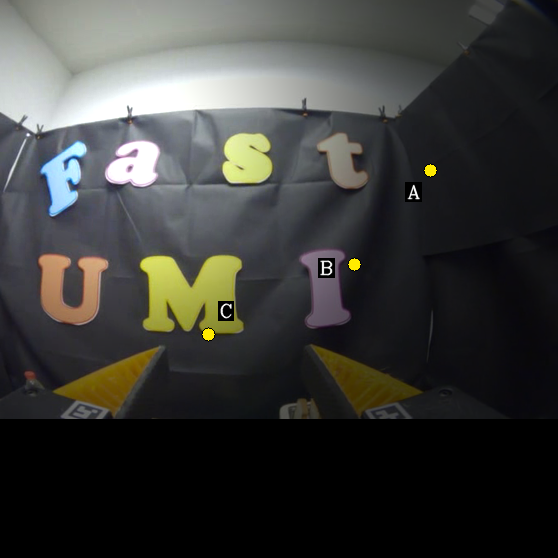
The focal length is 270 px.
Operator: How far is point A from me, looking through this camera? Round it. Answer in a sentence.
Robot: I'd estimate 0.85 m.
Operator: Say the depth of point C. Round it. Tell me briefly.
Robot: Maybe 0.74 m.
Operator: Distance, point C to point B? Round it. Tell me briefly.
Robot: Somewhere around 0.55 m.
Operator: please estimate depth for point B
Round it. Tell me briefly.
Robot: 0.87 m or so.
